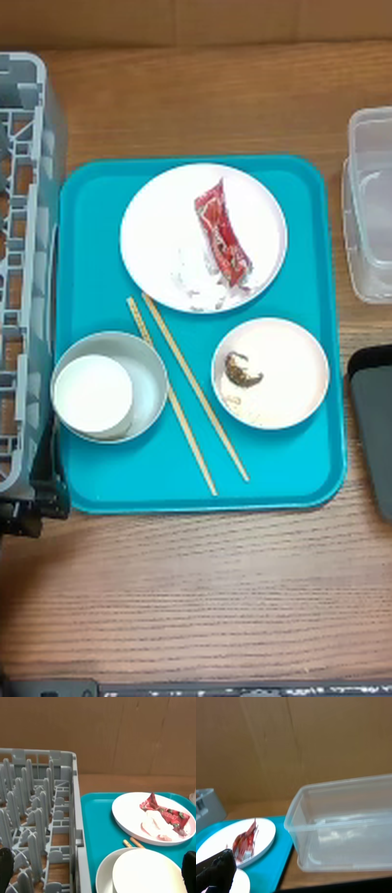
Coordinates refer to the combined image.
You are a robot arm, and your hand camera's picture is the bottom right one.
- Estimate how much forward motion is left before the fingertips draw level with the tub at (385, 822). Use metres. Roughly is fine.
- Approx. 0.15 metres.
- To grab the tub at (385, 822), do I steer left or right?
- Right.
